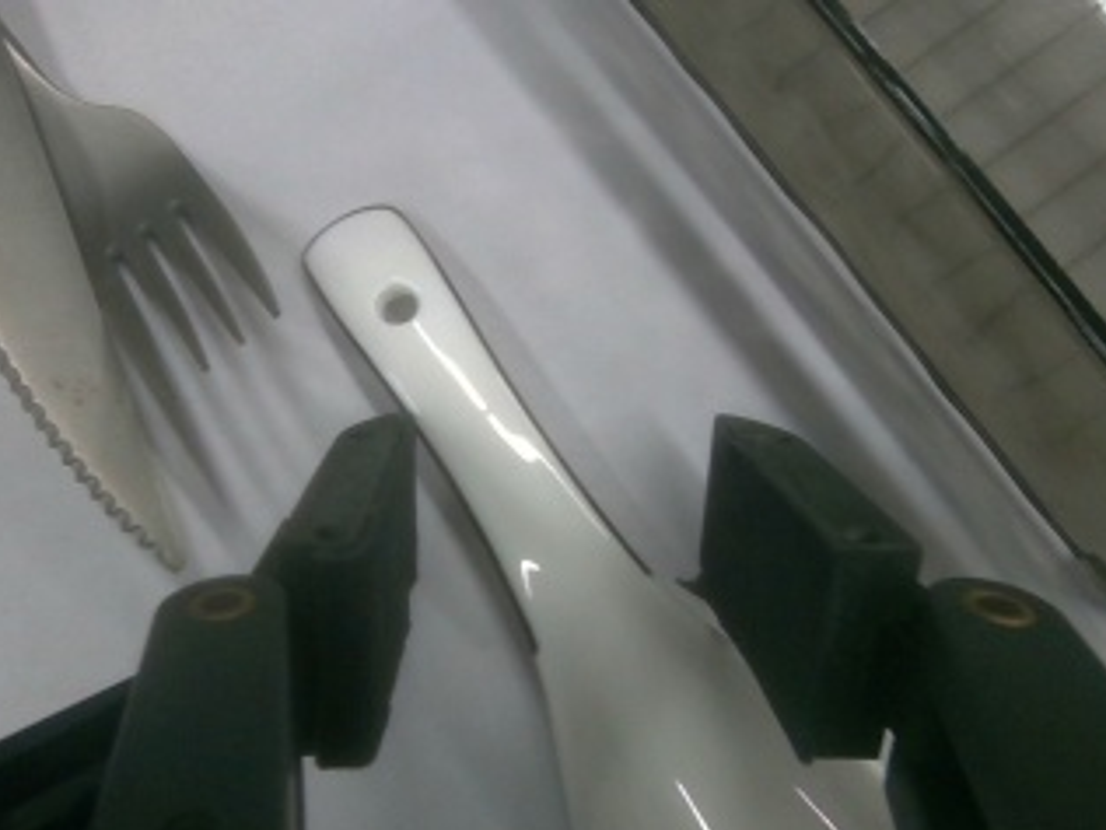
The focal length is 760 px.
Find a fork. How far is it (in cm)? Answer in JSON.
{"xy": [155, 229], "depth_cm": 11.5}
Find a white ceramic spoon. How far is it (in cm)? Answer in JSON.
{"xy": [680, 768], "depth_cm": 8.6}
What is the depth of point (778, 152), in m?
0.117
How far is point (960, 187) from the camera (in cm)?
9.0
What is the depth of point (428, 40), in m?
0.126
